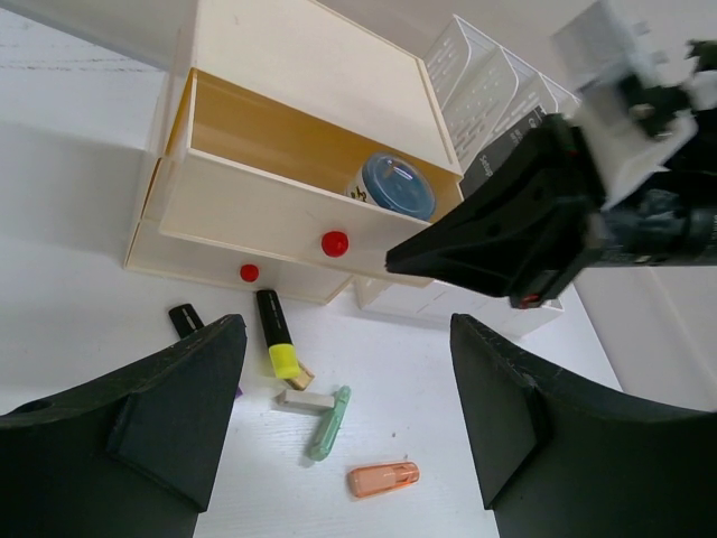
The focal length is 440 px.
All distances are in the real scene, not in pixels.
Say how far pixel (29, 314) is from pixel (250, 35). Tell me briefly.

Around 28.6cm.

Find out if pixel (364, 462) is farther than 60cm from the camera

nope

Pixel (90, 28) vs pixel (259, 61): how much deeper into the scene is the first? Tell me briefly.

25.3cm.

Less than 24cm from the camera: is that where pixel (294, 114) is?

nope

From this vantage point, how far off is pixel (556, 278)? Tell me briefly.

Around 24.6cm.

